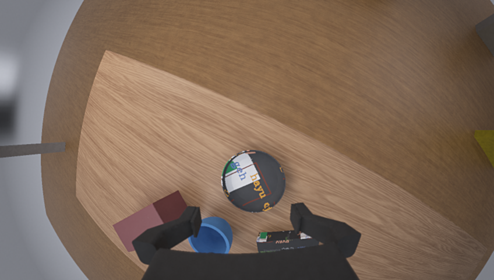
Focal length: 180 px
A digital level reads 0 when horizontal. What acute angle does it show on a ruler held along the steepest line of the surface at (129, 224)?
Approx. 0°.
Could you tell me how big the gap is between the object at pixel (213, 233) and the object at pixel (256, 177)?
Approx. 3.4 cm.
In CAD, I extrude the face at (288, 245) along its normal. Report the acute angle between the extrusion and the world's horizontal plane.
Approx. 90°.
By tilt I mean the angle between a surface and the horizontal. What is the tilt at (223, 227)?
Approx. 85°.
